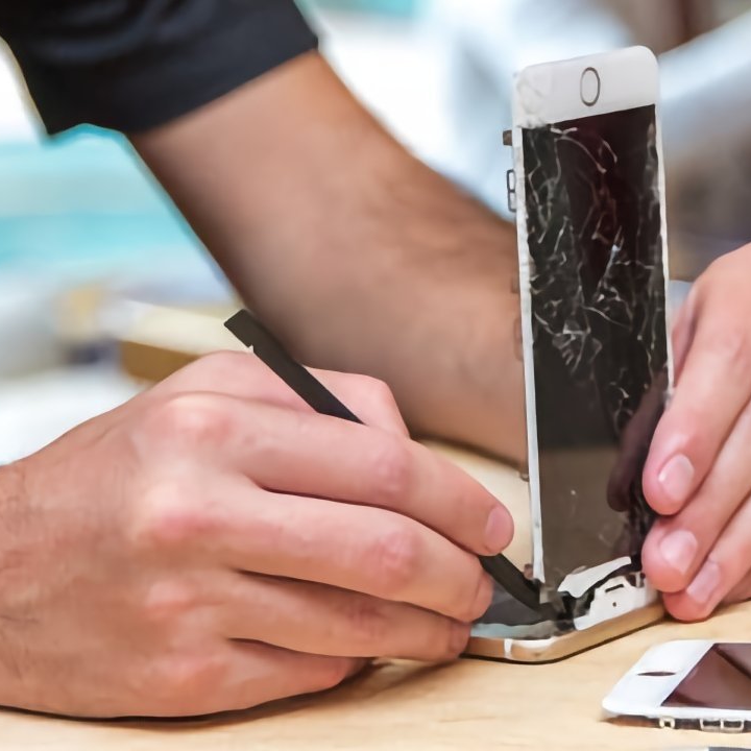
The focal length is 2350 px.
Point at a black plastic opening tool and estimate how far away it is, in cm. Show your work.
Location: (341, 410)
Endpoints: (232, 317), (549, 608)
Span in the image = sqrt((549 - 232)**2 + (608 - 317)**2) = 430 px
Real span ~ 10.7 cm
Depth = focal length * real span / span in the image = 2350 * 10.7 / 430 = 58.5 cm
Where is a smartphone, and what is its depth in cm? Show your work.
Location: (587, 324)
Endpoints: (587, 57), (587, 640)
Span in the image = 640 - 57 = 583 px
Real span ~ 15.3 cm
Depth = focal length * real span / span in the image = 2350 * 15.3 / 583 = 61.7 cm
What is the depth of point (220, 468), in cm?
56.0
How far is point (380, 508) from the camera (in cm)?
57.0
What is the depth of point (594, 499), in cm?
62.2
